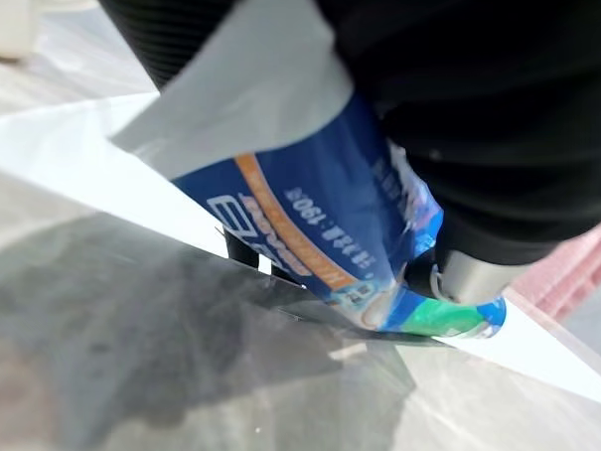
The additional distance from the camera to the point at 167,420, beyond the point at 162,41, is 3.6 cm.
The additional distance from the camera to the point at 412,229, beyond the point at 484,262, is 3.0 cm.
The distance between the camera and the point at 125,298 comes out to 12.4 cm.
The photo places the point at 180,378 at a depth of 11.1 cm.
In the real scene, the point at 180,378 and the point at 125,298 are separated by 3.9 cm, point to point.
The distance of the point at 162,41 from the point at 167,420 is about 10.7 cm.
Going straight from the point at 291,405 to the point at 412,229 covers 8.7 cm.
